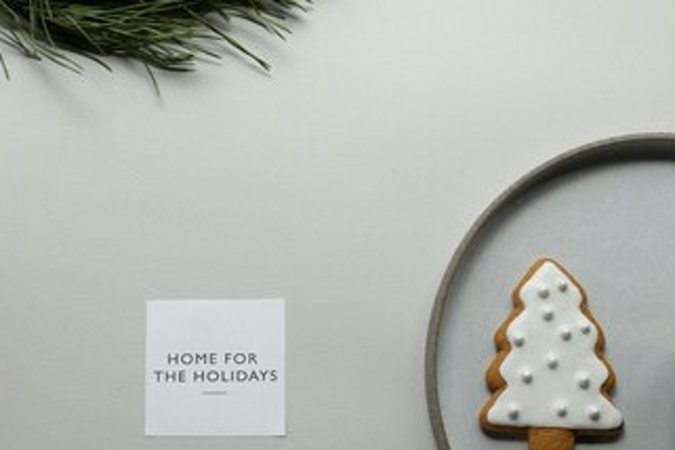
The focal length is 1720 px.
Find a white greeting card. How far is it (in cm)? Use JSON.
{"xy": [215, 369], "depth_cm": 79.0}
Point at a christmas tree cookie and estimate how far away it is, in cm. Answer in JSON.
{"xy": [549, 369], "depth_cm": 77.0}
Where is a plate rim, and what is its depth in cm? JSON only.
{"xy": [575, 162], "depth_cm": 78.3}
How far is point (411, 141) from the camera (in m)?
0.798
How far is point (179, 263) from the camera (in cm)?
79.6
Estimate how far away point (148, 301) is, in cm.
79.5
